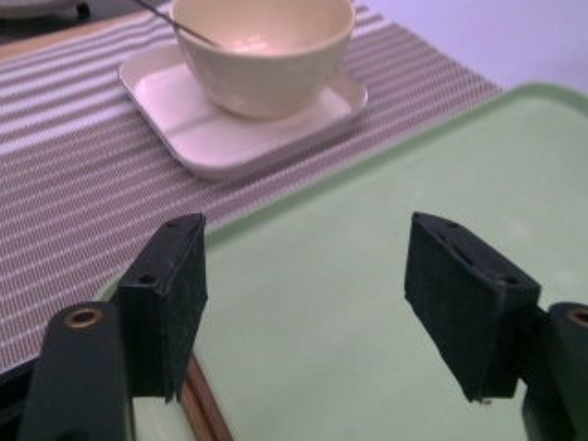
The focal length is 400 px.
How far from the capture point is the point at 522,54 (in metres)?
0.382

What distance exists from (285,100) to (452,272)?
0.655 ft

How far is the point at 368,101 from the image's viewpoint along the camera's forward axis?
317mm

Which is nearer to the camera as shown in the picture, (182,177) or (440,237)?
(440,237)

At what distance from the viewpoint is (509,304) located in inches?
2.83

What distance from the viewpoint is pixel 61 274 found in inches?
7.97

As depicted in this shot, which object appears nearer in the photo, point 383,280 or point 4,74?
point 383,280

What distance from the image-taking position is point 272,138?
0.278m

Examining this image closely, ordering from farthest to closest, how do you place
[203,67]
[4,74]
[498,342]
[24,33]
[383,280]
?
1. [24,33]
2. [4,74]
3. [203,67]
4. [383,280]
5. [498,342]

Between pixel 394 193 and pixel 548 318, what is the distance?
189 mm

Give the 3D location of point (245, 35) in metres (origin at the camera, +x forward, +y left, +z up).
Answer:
(0.306, 0.038, 0.143)

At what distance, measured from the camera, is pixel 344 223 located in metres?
0.236

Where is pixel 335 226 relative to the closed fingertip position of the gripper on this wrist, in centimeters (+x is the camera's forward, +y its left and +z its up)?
(12.0, -2.2, 0.4)

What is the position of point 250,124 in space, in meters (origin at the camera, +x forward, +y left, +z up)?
(0.286, 0.031, 0.070)

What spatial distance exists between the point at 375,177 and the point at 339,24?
0.111 m

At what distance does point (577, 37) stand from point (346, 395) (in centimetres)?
42.9

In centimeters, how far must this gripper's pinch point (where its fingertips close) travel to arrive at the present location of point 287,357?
9.0

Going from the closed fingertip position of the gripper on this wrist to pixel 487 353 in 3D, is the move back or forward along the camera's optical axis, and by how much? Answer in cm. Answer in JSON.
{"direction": "back", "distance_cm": 3.9}

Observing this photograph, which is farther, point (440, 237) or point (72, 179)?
point (72, 179)

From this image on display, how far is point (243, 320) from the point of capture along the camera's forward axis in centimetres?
19.4

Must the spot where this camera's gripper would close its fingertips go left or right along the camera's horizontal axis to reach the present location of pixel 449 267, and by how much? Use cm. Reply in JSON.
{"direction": "right", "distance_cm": 3.1}

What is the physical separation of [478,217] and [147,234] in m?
0.196

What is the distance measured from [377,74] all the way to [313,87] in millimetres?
103

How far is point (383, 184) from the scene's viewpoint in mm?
257

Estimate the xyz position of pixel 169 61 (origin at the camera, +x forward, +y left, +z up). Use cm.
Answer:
(32.2, 10.3, 13.2)

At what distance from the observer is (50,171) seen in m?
0.247

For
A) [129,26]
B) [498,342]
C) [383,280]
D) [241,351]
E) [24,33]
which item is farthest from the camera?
[24,33]
